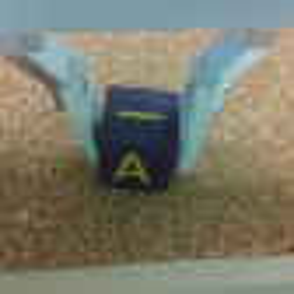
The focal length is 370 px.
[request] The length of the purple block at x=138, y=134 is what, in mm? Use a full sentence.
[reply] The physical length of the purple block at x=138, y=134 comes to roughly 47 mm.
